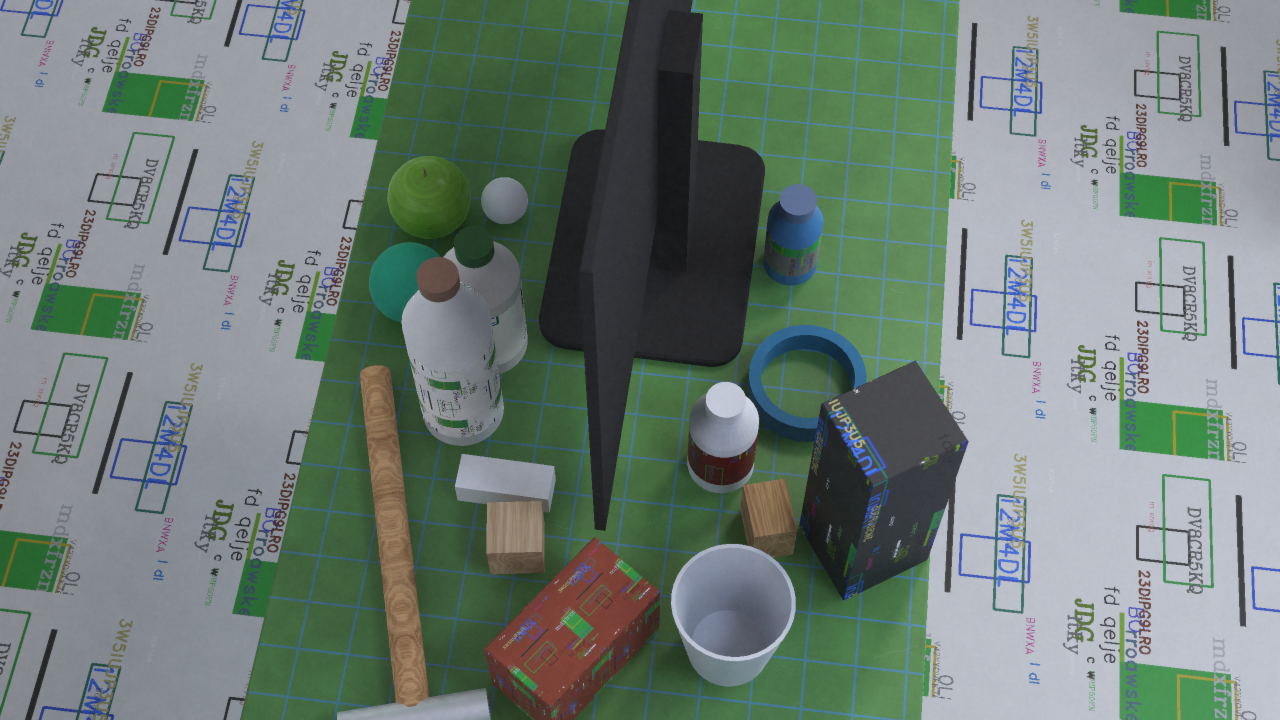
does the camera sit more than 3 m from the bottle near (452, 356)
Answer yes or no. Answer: no
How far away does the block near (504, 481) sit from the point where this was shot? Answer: 1.43 m
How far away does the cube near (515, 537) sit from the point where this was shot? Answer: 1.39 m
